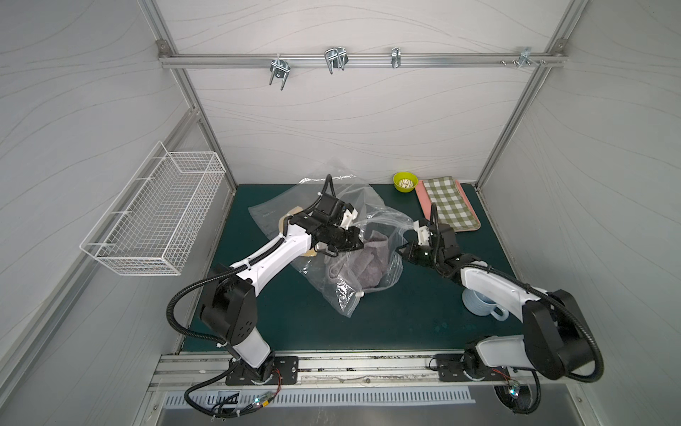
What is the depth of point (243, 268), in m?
0.47
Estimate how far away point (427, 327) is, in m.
0.83
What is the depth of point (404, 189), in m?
1.20
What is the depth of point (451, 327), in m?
0.83
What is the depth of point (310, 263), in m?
0.95
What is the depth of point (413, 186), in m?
1.19
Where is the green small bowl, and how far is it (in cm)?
(404, 181), 121.3 cm
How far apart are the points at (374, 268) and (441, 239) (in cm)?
26.7
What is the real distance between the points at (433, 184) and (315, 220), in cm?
78.5
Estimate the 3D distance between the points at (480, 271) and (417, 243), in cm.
23.1
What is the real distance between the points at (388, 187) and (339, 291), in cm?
60.3
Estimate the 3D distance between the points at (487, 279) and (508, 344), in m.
0.14
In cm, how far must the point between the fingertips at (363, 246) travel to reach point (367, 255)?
4.8
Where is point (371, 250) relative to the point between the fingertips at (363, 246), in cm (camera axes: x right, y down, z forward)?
3.0, 1.9, 4.0
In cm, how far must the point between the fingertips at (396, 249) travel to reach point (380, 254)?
6.0
